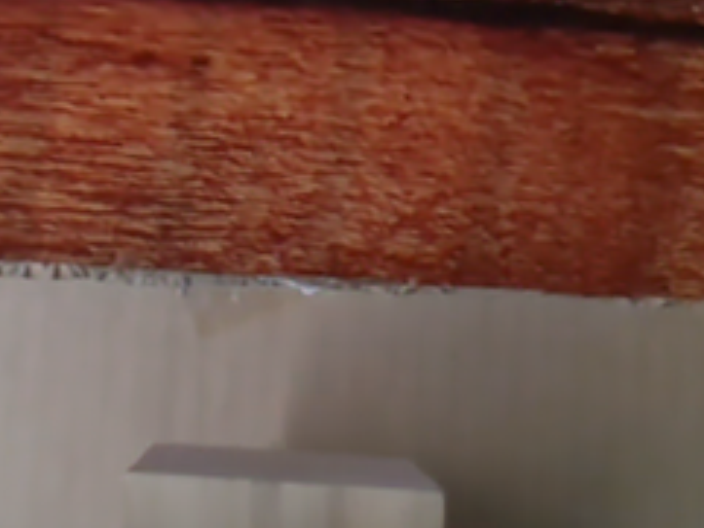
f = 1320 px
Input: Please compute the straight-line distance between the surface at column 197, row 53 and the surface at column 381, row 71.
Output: It comes to 4.8 cm.
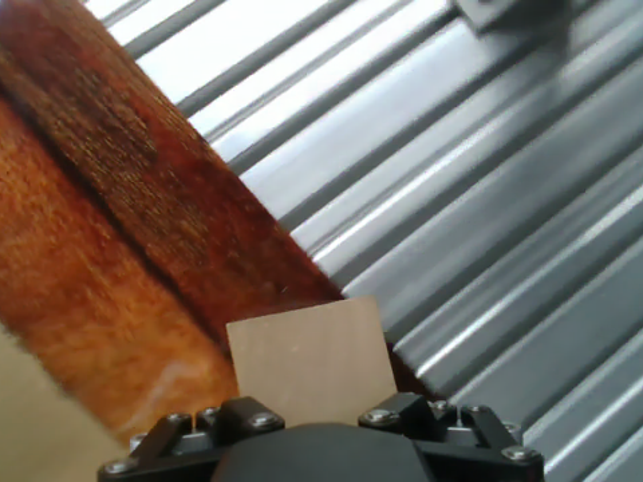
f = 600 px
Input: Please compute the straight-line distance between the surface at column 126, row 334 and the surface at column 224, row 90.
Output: It comes to 13.3 cm.
